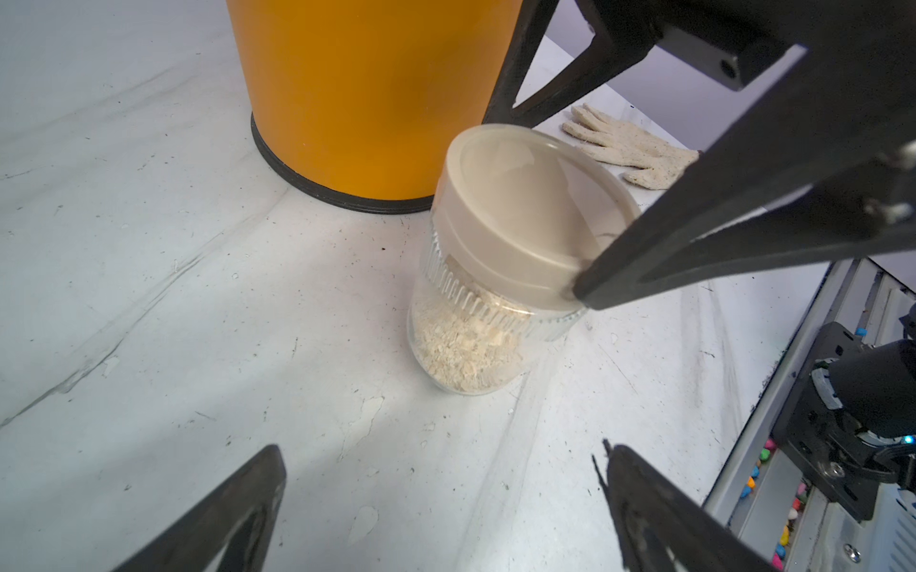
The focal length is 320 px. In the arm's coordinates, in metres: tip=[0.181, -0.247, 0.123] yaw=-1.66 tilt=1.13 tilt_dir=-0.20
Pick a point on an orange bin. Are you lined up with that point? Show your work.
Orange bin: pixel (367, 99)
Where the gripper would land if lowered straight down: (405, 499)
Error right in the image ≈ -0.057 m
Error up in the image ≈ 0.207 m
Image right, in the arm's axes = (cos(yaw), sin(yaw)) = (cos(-1.66), sin(-1.66)) = (-0.089, -0.996)
Image up, in the arm's axes = (-sin(yaw), cos(yaw)) = (0.996, -0.089)
Move = error right × image right + error up × image up = -0.057 × (-0.089, -0.996) + 0.207 × (0.996, -0.089) = (0.211, 0.038) m
New position = tip + move = (0.181, -0.247) + (0.211, 0.038) = (0.392, -0.209) m
Distance to move = √(0.211² + 0.038²) = 0.214 m
Lined up (within 0.02 m)? 0.214 ≥ 0.02, so no
